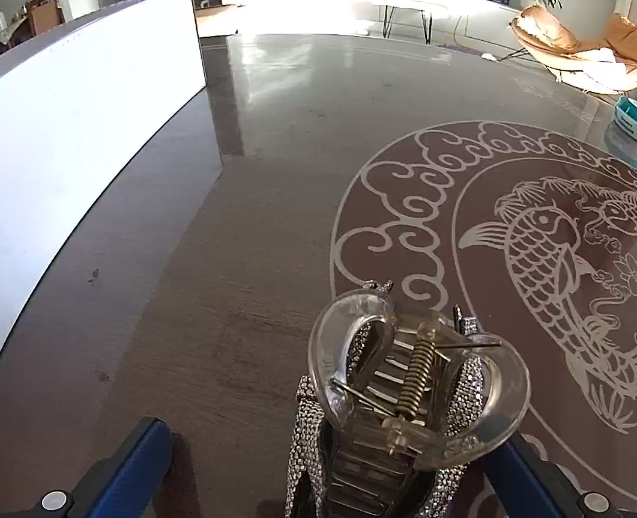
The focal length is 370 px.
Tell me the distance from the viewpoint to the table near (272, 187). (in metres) 0.196
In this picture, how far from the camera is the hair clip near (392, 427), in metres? 0.071
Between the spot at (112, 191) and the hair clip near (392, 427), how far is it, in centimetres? 21.2
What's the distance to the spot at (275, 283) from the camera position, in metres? 0.152
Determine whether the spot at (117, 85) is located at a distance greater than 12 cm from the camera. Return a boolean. True
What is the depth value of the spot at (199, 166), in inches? 8.4
